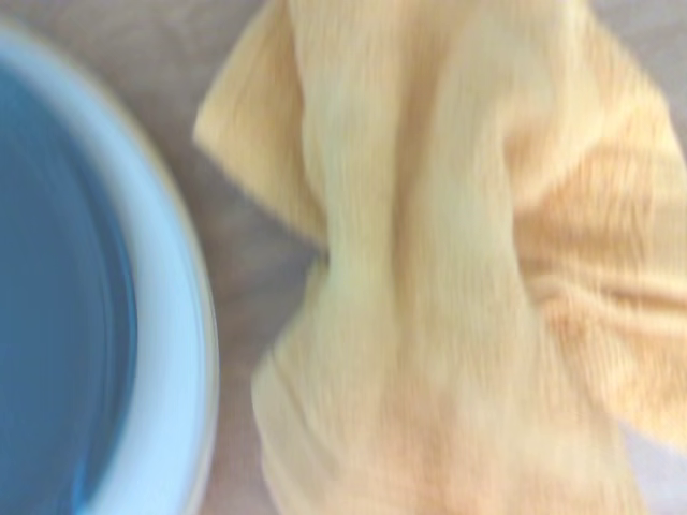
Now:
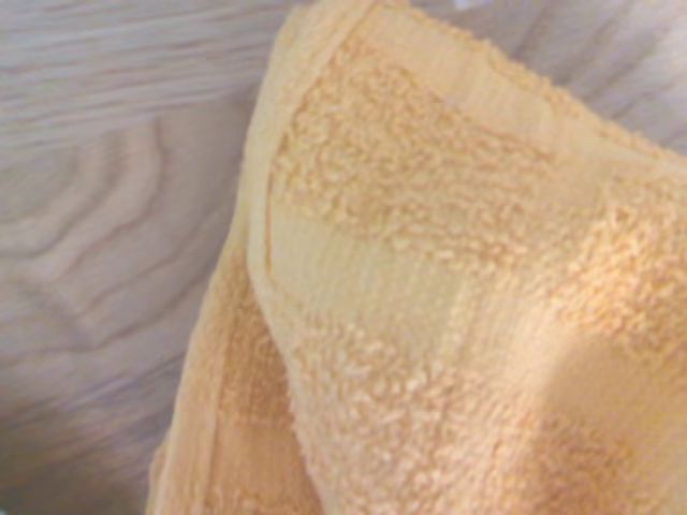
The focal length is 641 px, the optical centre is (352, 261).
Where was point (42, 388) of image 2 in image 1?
[158, 88]
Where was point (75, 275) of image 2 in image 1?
[191, 25]
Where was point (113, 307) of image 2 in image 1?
[208, 46]
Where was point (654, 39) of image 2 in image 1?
out of view
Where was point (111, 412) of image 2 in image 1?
[194, 109]
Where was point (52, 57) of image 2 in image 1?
out of view
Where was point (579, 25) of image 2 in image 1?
out of view
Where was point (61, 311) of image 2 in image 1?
[179, 44]
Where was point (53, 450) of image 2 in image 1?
[156, 127]
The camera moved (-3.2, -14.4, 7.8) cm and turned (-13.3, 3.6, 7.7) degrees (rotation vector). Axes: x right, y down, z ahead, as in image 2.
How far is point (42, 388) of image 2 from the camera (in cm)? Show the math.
Match in image 1: (158, 88)
Lens distortion: small
Without the rotation = (158, 88) rotated by (13.3, -3.6, -7.7) degrees = (58, -56)
Disparity in y = -56 - 388 = -444 px
Pixels from centre = -56 - 261 = -317 px
Depth = (focal length * move down - pixels from centre * move ahead) / disparity = (641 * (-14.4) - (-317) * 7.8) / (-444) = (-9230.4 - (-2472.6)) / (-444) = -6757.8 / (-444) = 15.2 cm
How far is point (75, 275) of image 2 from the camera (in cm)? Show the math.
Match in image 1: (191, 25)
Lens distortion: small
Without the rotation = (191, 25) rotated by (13.3, -3.6, -7.7) degrees = (79, -139)
Disparity in y = -139 - 275 = -414 px
Pixels from centre = -139 - 261 = -400 px
Depth = (focal length * move down - pixels from centre * move ahead) / disparity = (641 * (-14.4) - (-400) * 7.8) / (-414) = (-9230.4 - (-3120)) / (-414) = -6110.4 / (-414) = 14.8 cm
